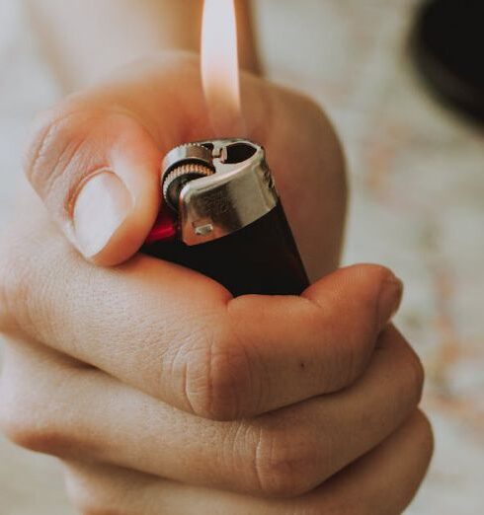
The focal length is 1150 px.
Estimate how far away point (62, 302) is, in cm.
23.9
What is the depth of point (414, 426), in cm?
27.0
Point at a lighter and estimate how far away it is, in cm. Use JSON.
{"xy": [226, 218], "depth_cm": 21.6}
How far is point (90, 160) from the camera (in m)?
0.24
